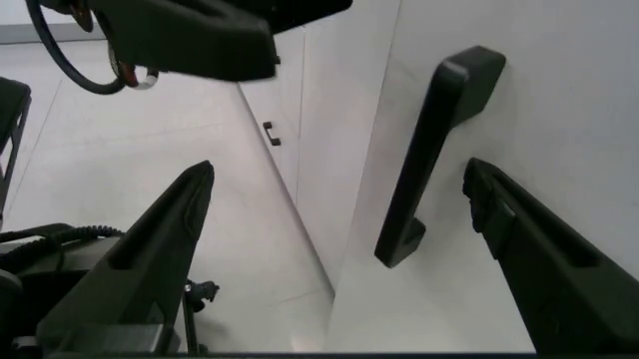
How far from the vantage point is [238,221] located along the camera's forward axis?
884mm

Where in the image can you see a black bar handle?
(438,150)

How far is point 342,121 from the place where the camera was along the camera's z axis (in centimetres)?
47.4

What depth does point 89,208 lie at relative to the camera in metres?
0.95

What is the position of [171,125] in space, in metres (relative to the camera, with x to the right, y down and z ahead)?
(-0.546, -0.203, 1.208)

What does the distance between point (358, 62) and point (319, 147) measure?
0.711ft

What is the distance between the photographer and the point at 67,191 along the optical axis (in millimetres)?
1011

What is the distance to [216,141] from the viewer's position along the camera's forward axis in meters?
1.12

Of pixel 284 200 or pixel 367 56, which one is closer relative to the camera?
pixel 367 56

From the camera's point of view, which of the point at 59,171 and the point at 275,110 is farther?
the point at 59,171

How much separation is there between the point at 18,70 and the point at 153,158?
113.1cm

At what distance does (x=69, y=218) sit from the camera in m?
0.93

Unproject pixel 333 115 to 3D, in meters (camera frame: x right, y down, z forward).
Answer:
(0.025, -0.099, 0.502)

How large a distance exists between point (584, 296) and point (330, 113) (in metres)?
0.47

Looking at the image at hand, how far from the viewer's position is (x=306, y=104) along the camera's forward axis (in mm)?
610

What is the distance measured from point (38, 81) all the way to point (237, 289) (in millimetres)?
1541

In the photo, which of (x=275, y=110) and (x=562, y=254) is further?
(x=275, y=110)

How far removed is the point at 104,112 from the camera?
4.330 feet
